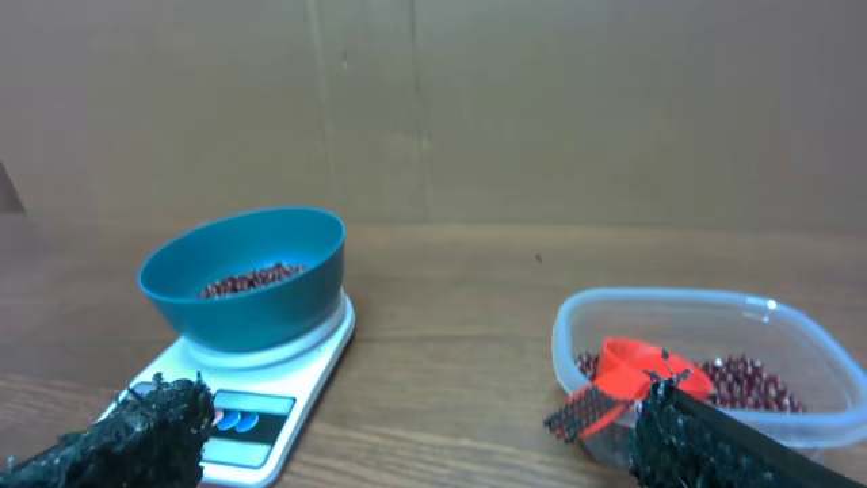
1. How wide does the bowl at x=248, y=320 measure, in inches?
Roughly 5.5 in
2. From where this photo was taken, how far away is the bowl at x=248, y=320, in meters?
Roughly 0.316 m
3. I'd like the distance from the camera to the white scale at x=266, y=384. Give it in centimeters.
Roughly 33.7 cm
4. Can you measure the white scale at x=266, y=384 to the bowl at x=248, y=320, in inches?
Roughly 2.2 in
